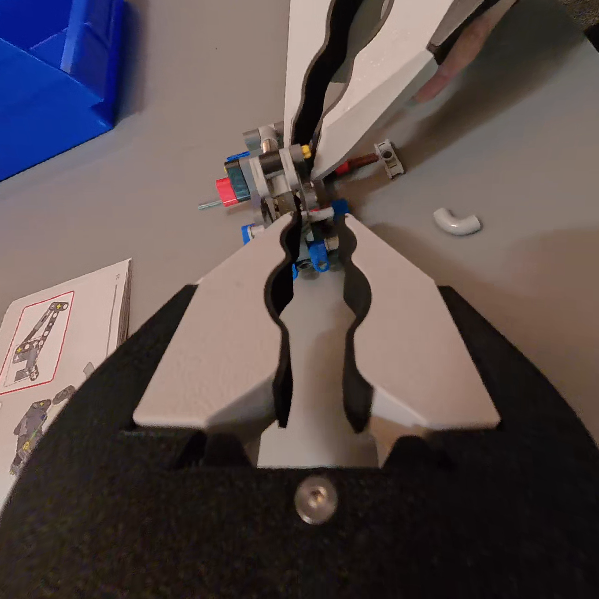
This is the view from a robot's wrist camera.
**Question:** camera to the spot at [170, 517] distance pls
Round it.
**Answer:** 5 cm, roughly.

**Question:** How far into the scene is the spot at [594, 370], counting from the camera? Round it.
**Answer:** It's about 13 cm away.

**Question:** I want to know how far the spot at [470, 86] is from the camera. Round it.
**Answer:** The depth is 18 cm.

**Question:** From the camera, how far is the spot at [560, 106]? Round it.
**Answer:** It's roughly 16 cm from the lens.

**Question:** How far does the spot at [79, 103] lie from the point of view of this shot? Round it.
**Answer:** Looks like 25 cm.

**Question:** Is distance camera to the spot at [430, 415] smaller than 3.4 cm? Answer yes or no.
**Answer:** No.

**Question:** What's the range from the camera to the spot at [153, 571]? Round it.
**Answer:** It's roughly 5 cm from the lens.

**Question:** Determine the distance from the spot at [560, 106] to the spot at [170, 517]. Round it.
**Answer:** Straight line: 22 cm.

